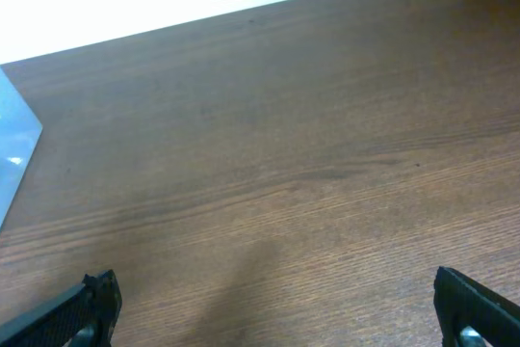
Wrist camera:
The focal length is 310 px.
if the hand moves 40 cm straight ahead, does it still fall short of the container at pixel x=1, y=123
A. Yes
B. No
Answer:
B. No
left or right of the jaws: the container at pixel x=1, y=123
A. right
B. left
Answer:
B. left
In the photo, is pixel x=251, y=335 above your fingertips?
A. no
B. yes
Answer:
A. no
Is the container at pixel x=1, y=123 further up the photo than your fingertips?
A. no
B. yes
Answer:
B. yes
